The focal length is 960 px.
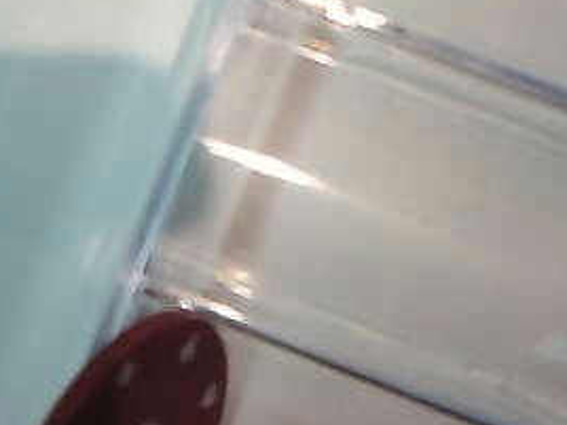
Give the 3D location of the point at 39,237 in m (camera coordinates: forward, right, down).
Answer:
(0.131, -0.034, 0.004)

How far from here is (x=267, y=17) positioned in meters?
0.13

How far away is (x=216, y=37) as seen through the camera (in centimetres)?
13.1

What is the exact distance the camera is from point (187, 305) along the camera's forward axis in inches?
5.23

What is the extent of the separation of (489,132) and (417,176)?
0.01 meters

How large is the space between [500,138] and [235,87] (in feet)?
0.12

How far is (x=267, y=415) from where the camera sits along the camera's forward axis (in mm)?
136

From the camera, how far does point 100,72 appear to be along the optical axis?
12.9 cm

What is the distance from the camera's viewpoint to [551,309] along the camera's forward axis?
139 millimetres

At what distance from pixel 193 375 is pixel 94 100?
0.04 metres

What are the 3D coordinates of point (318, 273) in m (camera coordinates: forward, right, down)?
(0.135, 0.005, 0.008)

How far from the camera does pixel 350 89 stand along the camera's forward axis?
13.3 cm

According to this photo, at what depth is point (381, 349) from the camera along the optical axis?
13.7 cm

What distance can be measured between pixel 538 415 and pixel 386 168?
1.54 inches

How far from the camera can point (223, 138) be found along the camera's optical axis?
0.13m

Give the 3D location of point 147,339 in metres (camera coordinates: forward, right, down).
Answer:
(0.101, -0.014, 0.013)

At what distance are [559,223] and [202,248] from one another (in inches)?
1.92
